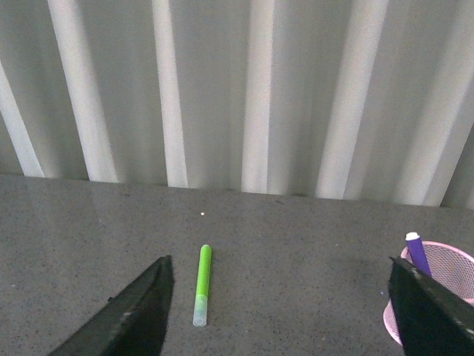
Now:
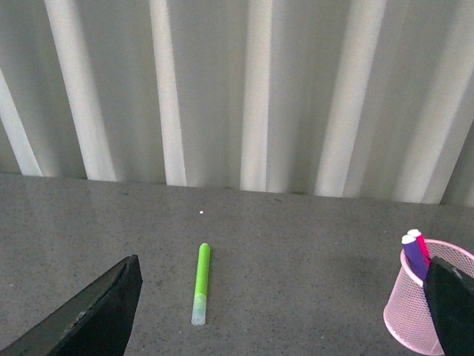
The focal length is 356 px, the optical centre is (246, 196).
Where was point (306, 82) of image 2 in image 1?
[307, 84]
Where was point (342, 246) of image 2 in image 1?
[343, 247]
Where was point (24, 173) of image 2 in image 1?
[26, 174]
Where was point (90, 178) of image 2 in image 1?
[92, 179]
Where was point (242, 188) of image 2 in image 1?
[243, 189]
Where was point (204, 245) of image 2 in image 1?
[206, 246]
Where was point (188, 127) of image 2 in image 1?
[190, 129]
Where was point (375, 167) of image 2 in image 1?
[376, 169]
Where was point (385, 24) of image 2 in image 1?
[386, 27]
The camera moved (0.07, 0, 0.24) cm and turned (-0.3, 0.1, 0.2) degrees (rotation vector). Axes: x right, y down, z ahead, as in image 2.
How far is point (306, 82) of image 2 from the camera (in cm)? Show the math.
Same point in image 1: (307, 84)
Lens distortion: small
With the camera's turn undone = (307, 84) rotated by (0.3, -0.1, -0.2) degrees = (306, 82)
Shift in x = 306 - 306 = 0 px, too small to triangulate
Depth by eye ≈ 58.2 cm
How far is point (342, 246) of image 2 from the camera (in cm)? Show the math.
Same point in image 1: (343, 247)
Lens distortion: small
With the camera's turn undone = (343, 247) rotated by (0.3, -0.1, -0.2) degrees = (342, 245)
Shift in y = 245 - 246 = -1 px, too small to triangulate
Depth by eye ≈ 55.5 cm
